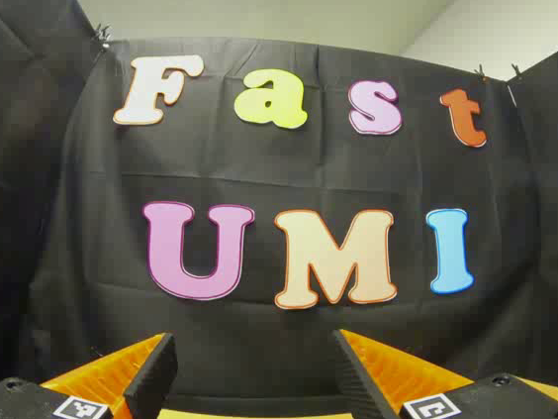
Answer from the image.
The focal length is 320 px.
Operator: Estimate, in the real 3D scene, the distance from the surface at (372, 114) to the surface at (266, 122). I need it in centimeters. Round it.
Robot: approximately 34 centimetres
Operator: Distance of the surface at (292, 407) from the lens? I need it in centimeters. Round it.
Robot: approximately 72 centimetres
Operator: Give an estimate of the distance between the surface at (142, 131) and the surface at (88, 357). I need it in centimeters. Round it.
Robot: approximately 81 centimetres
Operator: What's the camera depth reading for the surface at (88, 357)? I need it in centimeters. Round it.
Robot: approximately 71 centimetres
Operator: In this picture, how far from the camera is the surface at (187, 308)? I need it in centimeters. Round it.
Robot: approximately 74 centimetres
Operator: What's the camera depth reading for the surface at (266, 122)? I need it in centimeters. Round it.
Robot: approximately 88 centimetres
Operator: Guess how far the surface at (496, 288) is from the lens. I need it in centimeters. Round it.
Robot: approximately 74 centimetres
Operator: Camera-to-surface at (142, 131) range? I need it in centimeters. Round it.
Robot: approximately 86 centimetres
